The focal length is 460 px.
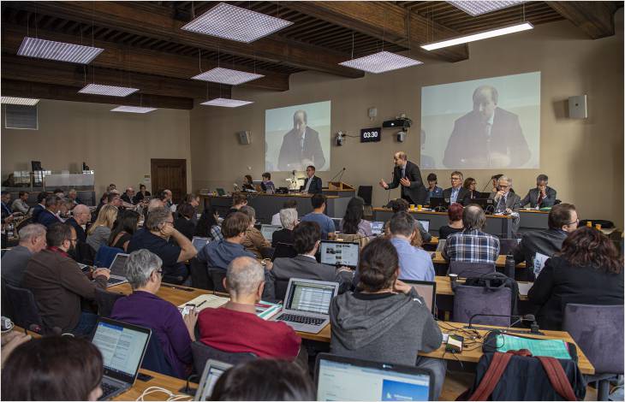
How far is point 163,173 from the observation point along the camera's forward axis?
15.9 m

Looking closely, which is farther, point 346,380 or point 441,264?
point 441,264

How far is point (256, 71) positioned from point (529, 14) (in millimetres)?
6606

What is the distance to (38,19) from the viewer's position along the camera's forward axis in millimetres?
7926

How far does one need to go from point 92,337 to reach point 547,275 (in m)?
2.60

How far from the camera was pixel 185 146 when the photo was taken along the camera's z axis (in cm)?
1642

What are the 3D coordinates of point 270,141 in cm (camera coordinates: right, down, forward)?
(-122, -175, 1346)

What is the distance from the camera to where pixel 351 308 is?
2.03 m

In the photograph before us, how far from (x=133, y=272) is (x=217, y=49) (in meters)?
6.82

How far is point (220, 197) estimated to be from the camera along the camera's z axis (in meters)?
12.7

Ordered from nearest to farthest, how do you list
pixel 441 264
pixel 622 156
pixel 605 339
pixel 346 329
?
pixel 346 329 < pixel 605 339 < pixel 441 264 < pixel 622 156

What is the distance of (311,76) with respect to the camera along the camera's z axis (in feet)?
40.3

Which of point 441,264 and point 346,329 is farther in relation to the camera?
point 441,264

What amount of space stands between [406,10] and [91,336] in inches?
282

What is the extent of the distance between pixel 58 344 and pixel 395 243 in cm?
253

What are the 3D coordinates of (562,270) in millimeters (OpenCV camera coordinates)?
(1517, 423, 2775)

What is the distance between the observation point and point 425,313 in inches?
80.7

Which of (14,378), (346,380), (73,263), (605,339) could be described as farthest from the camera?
(73,263)

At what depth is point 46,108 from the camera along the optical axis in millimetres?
13375

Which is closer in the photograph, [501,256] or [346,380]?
[346,380]

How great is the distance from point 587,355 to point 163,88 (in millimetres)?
12205

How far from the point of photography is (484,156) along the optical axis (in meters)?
9.20

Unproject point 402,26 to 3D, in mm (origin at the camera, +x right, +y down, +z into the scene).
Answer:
(1500, -2909, 7609)
